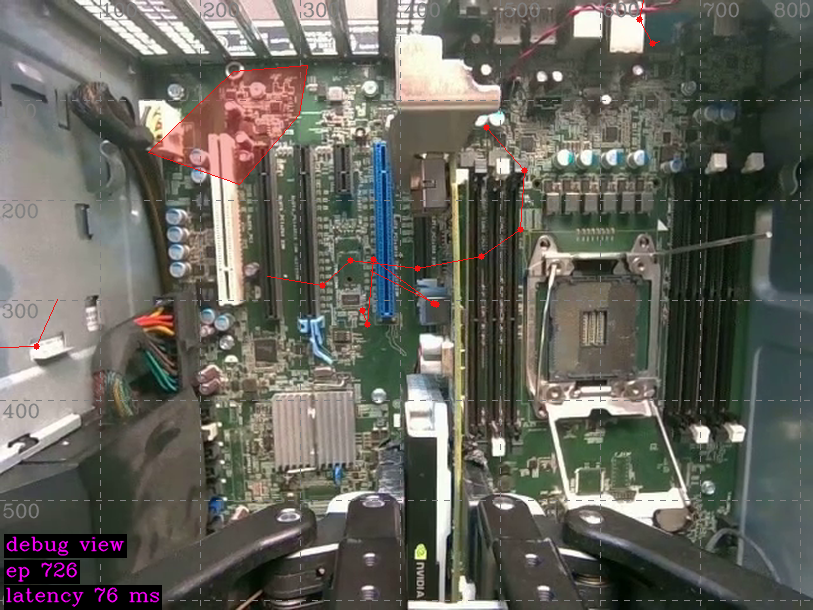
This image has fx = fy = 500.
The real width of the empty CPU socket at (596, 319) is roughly 5.1 centimeters.
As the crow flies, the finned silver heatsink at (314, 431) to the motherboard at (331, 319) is 6.3 centimeters.
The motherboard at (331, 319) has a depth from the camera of 27.5 centimeters.
